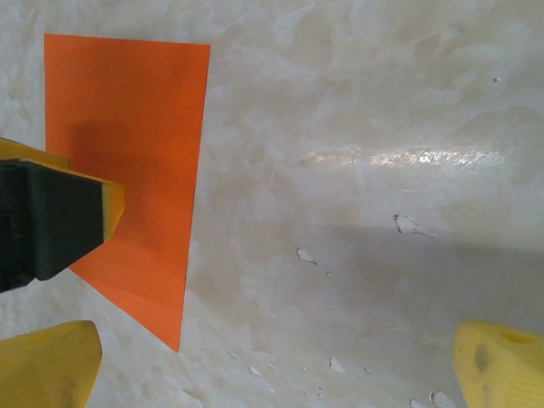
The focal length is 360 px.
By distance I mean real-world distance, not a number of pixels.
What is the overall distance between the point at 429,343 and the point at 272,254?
8.2cm

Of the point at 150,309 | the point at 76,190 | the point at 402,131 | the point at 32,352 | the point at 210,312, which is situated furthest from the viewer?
the point at 150,309

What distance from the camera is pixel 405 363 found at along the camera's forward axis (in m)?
0.15

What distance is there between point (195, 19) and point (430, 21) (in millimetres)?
125

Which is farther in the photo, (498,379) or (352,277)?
(352,277)

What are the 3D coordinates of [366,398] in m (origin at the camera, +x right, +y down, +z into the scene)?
(0.044, 0.090, 0.164)

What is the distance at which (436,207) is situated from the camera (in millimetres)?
136

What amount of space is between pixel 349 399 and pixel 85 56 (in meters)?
0.28

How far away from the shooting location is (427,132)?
0.13 meters

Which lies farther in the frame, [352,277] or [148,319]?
[148,319]

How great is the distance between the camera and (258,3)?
0.17m

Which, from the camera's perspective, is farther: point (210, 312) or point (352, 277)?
point (210, 312)

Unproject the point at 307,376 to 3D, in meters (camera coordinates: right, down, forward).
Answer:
(0.018, 0.088, 0.183)

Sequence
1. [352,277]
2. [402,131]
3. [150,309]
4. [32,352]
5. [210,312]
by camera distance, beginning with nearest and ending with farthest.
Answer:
[32,352] < [402,131] < [352,277] < [210,312] < [150,309]

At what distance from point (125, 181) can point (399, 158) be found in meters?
0.19

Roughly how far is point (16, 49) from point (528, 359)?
1.396 ft

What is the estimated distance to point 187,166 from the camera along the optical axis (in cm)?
21.4

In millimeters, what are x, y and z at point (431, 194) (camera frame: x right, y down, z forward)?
(61, -4, 136)

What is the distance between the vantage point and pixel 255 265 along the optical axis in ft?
0.63

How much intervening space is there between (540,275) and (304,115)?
0.357ft

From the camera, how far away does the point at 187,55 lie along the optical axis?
0.20 meters

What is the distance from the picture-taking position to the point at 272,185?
179 mm

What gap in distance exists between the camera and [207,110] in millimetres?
199
